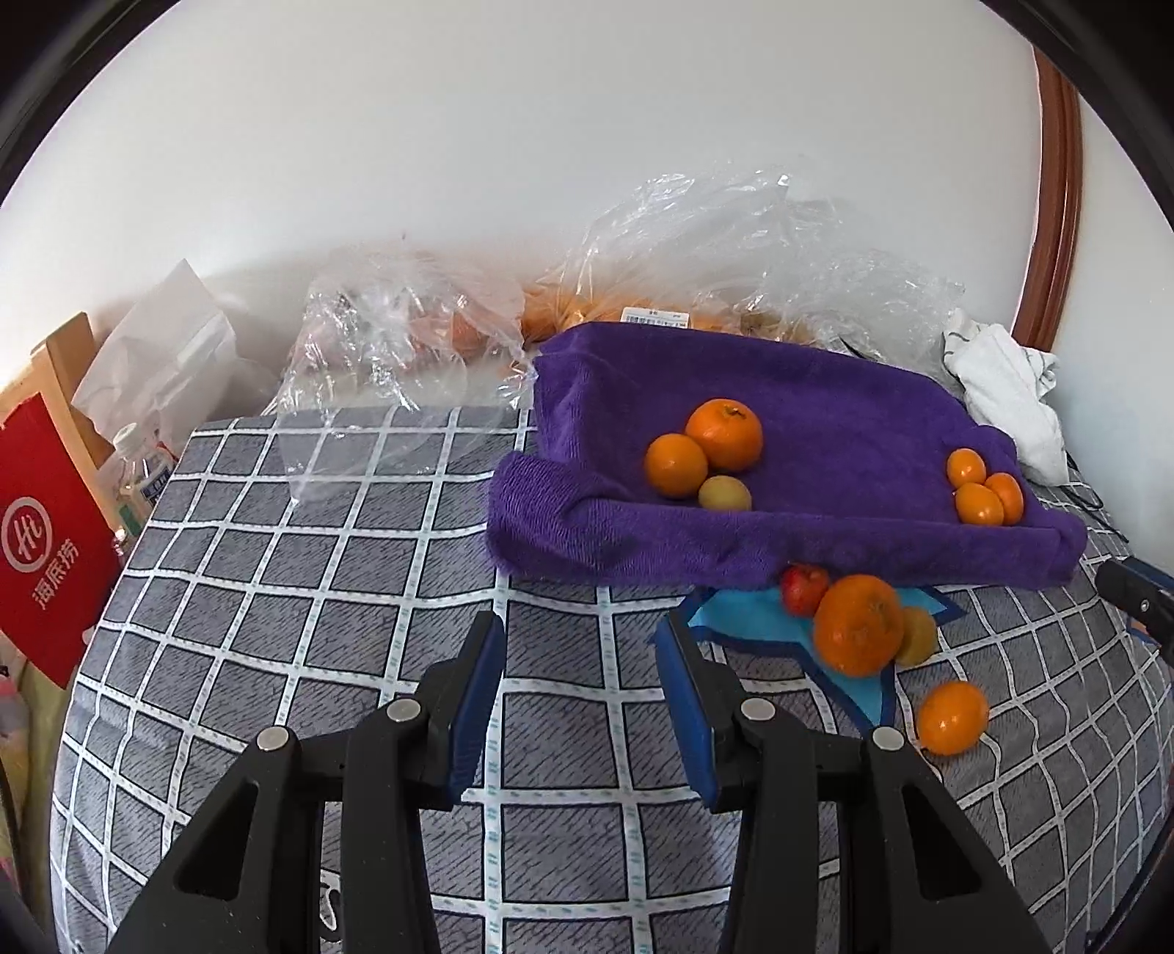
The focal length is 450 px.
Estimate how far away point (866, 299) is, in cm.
36.0
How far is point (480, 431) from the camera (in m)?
0.262
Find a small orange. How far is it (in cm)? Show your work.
Location: (674, 465)
Endpoints: (644, 466), (707, 466)
Size in pixels = 707 − 644 = 63 px
Physical size ≈ 3.1 cm
Depth = focal length × physical size / size in pixels = 450 × 3.1 / 63 = 22.1 cm
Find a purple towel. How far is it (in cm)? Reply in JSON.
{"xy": [850, 488], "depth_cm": 23.8}
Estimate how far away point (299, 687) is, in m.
0.143
